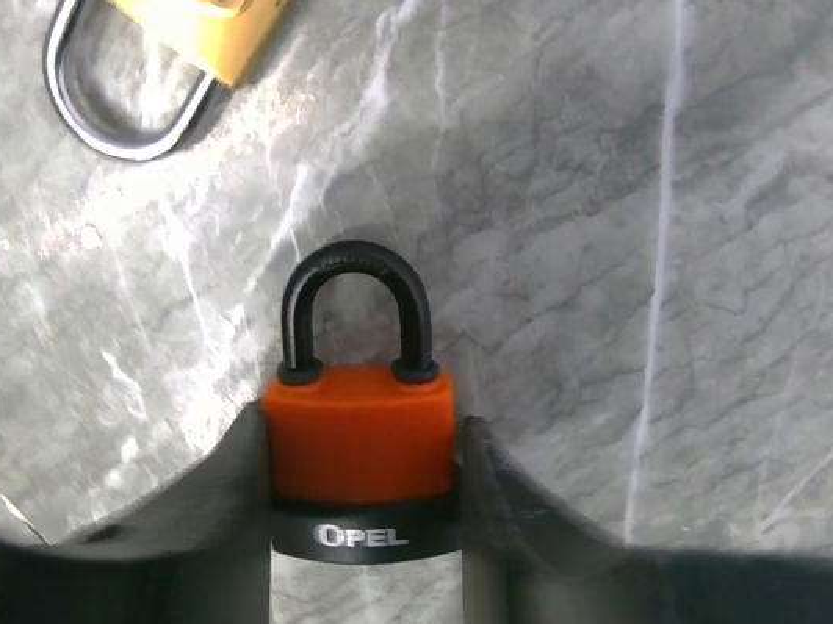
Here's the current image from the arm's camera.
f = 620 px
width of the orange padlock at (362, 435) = 4 centimetres
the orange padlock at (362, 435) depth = 13 centimetres
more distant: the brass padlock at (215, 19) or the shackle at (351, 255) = The shackle
